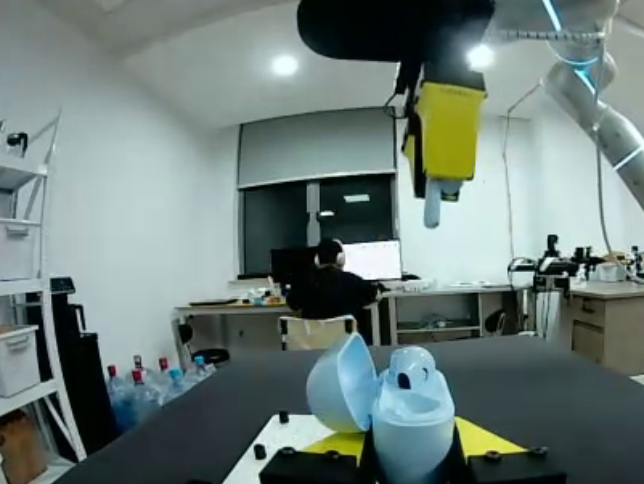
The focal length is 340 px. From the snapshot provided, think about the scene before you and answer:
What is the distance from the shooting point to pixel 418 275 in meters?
2.711

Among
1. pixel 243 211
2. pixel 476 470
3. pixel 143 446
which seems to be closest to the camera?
pixel 476 470

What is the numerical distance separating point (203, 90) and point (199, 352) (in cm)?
203.6

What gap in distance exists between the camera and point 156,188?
2488mm

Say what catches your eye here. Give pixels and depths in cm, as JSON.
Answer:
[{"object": "case", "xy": [413, 423], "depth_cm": 8.1}, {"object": "earbud", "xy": [432, 200], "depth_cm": 13.1}]

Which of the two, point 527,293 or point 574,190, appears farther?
point 574,190

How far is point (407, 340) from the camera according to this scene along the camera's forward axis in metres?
2.418

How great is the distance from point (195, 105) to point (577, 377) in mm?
3208

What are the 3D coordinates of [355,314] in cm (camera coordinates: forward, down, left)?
(197.3, 42.8, -19.6)

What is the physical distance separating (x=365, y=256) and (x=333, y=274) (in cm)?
72.1

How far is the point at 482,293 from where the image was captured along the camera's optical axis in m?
2.343

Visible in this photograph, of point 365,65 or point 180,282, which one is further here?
point 180,282

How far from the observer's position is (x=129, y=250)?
2151 millimetres

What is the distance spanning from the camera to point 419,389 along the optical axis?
3.62 inches

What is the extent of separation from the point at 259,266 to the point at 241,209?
23.40 inches

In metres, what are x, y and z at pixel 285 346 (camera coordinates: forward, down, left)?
(1.804, 0.562, 0.219)

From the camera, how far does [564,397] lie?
0.296 meters

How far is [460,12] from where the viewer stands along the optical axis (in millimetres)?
138
